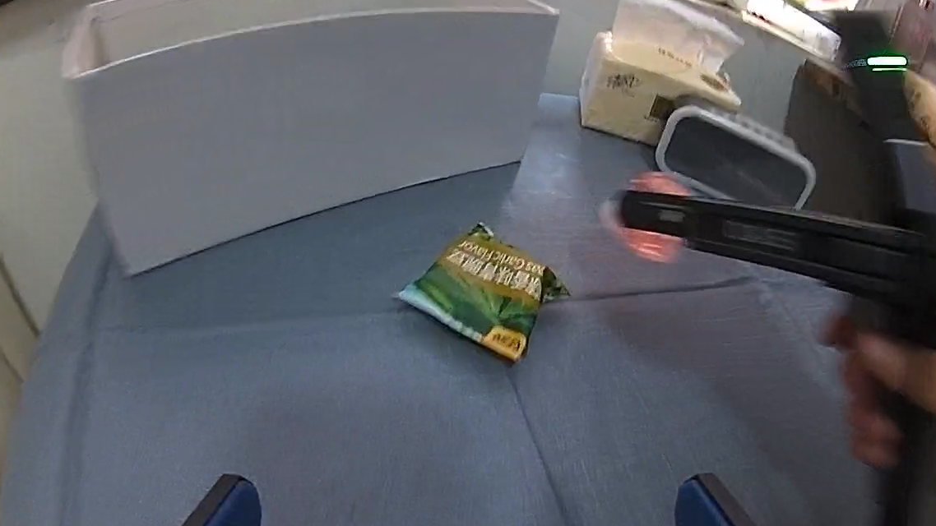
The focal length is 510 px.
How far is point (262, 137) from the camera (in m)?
0.23
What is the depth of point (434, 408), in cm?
22.2
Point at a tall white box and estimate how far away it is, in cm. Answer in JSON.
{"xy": [308, 126], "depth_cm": 24.4}
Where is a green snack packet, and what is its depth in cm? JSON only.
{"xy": [485, 290], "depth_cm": 25.0}
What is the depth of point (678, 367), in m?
0.26
